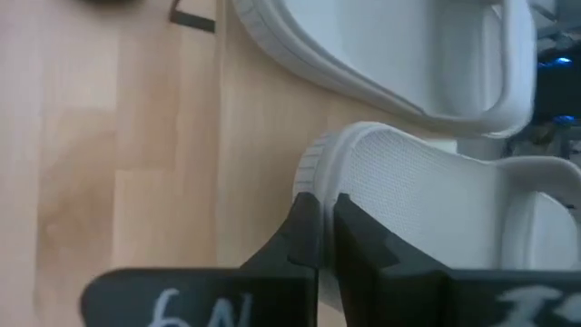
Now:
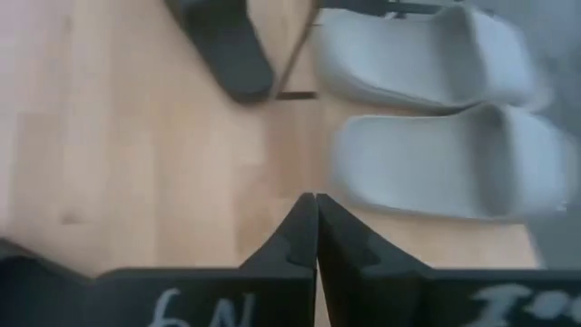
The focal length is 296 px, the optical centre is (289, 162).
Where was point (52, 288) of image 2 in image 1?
out of view
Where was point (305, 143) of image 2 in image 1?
[190, 92]
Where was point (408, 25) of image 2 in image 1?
out of view
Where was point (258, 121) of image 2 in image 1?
[115, 37]
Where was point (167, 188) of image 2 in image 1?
out of view
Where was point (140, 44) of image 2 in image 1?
out of view
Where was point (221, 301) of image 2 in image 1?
on the gripper
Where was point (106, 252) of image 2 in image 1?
out of view
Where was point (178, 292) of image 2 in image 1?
on the gripper
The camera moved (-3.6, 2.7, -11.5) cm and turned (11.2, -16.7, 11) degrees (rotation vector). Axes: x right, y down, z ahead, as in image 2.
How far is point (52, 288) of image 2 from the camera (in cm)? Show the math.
In image 1: out of view, so can't triangulate
Depth by eye ~ 27.9 cm
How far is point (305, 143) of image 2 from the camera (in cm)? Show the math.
In image 1: (190, 92)
Lens distortion: small
Corrected for the turn = (190, 92) rotated by (-11.2, 16.7, -11) degrees = (275, 164)
Shift in x = 275 - 305 = -30 px
Pixels from centre = 275 - 289 = -14 px
Depth = (focal length * move right - pixels from centre * move ahead) / shift = (296 * (-3.6) - (-14) * (-11.5)) / (-30) = (-1065.6 - 161) / (-30) = -1226.6 / (-30) = 40.9 cm
